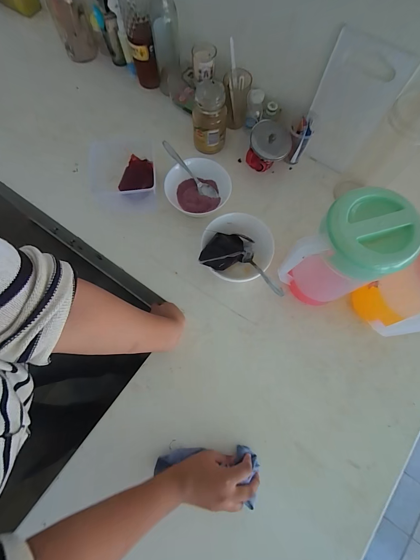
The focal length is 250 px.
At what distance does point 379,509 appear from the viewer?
1.335 ft

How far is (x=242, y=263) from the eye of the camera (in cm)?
55.1

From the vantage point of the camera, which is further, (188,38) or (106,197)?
(188,38)

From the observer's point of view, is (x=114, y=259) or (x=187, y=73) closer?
(x=114, y=259)

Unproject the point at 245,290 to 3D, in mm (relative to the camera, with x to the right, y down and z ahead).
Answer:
(75, 27, 543)

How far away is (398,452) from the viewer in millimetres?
444

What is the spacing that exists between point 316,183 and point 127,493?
2.402ft

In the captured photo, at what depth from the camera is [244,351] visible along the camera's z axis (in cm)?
50.6

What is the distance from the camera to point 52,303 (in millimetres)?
245

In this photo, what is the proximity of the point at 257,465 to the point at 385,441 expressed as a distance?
0.244m

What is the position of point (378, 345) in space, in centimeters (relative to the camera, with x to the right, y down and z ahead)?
(33.8, 13.6, 50.8)

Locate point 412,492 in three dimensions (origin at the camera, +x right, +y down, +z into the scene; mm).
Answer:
(860, 910, 1017)

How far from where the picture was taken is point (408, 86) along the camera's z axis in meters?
0.465

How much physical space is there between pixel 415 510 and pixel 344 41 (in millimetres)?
1619

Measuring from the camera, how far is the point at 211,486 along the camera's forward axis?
36.2 cm

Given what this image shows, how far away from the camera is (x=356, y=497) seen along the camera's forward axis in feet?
1.373

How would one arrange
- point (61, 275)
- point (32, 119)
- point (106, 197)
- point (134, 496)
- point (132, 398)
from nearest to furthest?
point (61, 275) → point (134, 496) → point (132, 398) → point (106, 197) → point (32, 119)

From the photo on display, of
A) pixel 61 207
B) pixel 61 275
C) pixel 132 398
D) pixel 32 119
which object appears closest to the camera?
pixel 61 275

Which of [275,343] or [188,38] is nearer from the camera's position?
[275,343]

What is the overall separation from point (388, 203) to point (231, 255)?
0.822ft

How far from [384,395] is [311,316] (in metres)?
0.203

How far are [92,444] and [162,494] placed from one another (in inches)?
6.90

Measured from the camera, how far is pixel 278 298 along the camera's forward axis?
529mm
